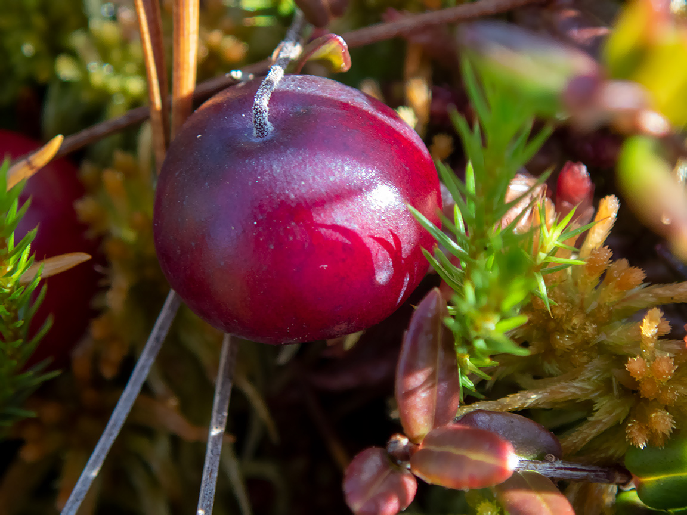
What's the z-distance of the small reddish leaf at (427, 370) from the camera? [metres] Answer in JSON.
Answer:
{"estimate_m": 0.033}
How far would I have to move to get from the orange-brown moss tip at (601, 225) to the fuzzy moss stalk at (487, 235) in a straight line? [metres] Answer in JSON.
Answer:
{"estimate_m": 0.012}
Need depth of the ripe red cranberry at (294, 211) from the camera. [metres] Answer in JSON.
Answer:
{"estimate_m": 0.031}
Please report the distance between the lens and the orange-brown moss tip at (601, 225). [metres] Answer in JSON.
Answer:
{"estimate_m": 0.039}
